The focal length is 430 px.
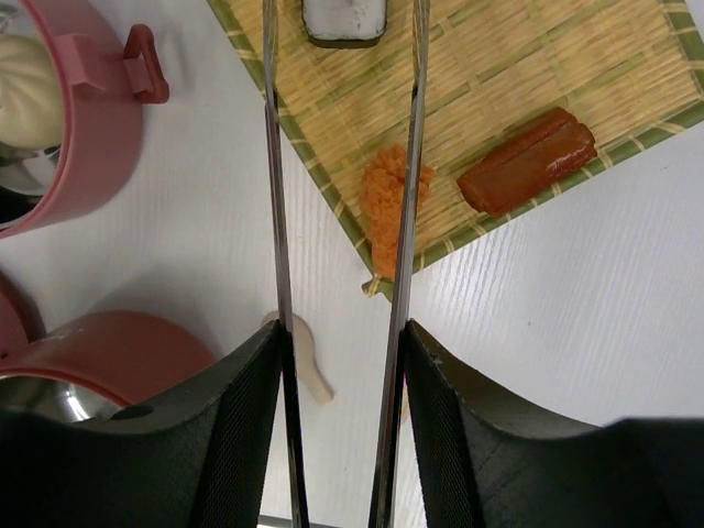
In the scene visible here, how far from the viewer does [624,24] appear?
0.225 metres

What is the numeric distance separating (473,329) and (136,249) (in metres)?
0.231

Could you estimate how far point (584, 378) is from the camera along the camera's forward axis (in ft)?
0.972

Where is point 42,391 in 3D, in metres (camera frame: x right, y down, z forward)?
(-0.205, 0.082, 0.282)

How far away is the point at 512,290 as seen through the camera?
280mm

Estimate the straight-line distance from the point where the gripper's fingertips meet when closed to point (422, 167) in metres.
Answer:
0.120

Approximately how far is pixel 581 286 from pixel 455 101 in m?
0.143

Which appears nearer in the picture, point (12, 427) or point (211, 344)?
point (12, 427)

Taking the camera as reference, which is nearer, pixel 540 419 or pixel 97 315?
pixel 540 419

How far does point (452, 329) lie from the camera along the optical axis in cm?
29.0

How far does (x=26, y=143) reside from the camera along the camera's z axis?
0.769 feet

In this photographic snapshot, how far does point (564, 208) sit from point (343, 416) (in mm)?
206

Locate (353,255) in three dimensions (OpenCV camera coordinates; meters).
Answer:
(0.001, -0.008, 0.278)

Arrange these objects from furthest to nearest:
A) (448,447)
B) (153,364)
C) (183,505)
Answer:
(153,364) > (448,447) > (183,505)

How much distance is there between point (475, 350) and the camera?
0.963ft

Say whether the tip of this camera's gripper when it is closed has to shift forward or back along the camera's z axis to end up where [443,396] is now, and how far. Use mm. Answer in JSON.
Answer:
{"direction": "back", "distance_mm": 57}

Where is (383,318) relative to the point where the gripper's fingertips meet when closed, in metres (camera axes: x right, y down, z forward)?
(0.025, 0.014, 0.141)

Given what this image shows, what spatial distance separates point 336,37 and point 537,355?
0.769 ft

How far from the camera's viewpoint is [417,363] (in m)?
0.125

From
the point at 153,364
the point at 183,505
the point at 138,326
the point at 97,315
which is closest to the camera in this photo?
the point at 183,505

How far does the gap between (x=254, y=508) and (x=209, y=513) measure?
0.039 metres

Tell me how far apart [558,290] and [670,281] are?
0.070 meters

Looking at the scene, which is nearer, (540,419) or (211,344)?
(540,419)

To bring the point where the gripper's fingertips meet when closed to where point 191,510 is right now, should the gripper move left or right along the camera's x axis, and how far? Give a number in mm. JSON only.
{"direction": "left", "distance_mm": 20}

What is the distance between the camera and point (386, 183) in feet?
0.729

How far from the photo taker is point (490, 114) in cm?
24.4

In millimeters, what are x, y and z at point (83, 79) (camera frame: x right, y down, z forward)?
(-122, -86, 194)
